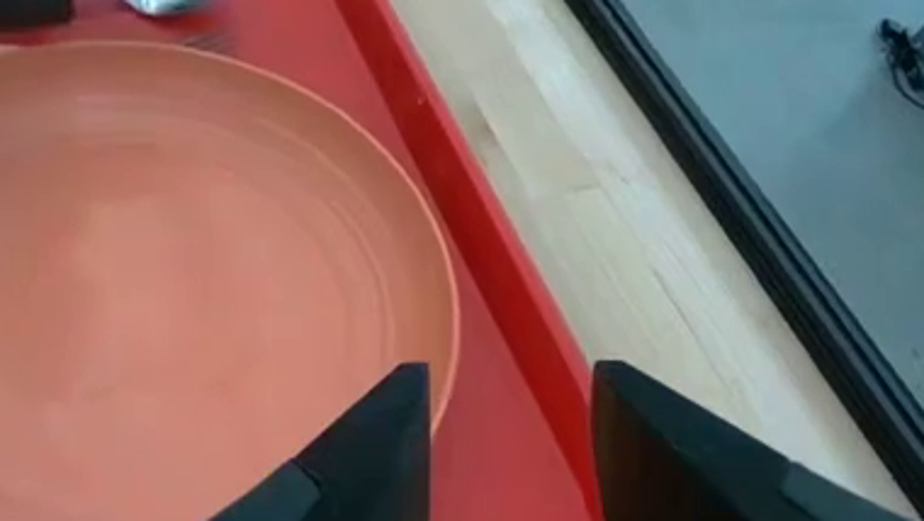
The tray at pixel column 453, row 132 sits 28.9 cm from the gripper's fingertips.
